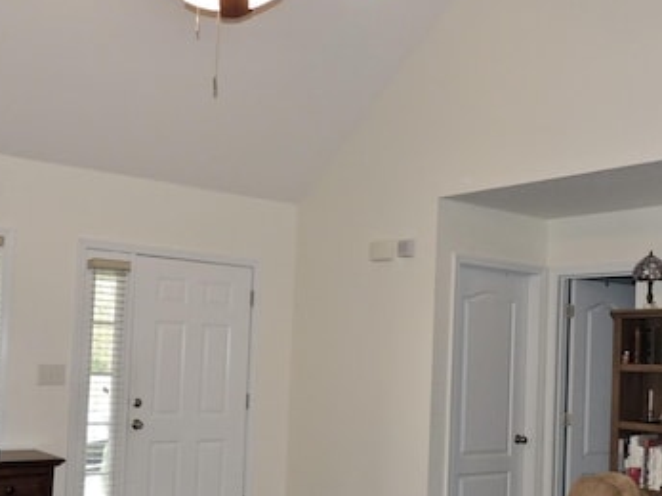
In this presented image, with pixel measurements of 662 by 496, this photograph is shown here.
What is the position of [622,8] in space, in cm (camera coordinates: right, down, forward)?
(142, -116, 445)

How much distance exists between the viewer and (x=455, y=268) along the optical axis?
544 cm

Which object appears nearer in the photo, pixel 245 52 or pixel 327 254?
pixel 245 52

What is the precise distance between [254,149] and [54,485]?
246 centimetres

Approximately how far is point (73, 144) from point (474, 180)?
7.86ft

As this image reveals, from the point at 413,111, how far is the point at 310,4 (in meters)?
1.04

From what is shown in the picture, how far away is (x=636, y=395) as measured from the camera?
5196mm

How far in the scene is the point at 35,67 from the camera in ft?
16.1

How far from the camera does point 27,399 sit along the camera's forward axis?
5329 millimetres

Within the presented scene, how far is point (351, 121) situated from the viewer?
5.99m

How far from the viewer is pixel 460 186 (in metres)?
5.27

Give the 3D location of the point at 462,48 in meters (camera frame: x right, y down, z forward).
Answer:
(0.76, -1.15, 5.29)

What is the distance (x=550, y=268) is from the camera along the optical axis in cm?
593

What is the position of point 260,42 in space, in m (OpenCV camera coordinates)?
(-0.40, -1.14, 5.13)

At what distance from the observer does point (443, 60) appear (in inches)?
213

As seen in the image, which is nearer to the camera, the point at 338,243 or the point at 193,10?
the point at 193,10

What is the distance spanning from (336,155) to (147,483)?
2544 mm

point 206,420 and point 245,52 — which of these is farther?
point 206,420

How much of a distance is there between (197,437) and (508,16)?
10.9ft

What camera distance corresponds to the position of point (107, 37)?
4.85m

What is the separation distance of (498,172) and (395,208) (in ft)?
2.81
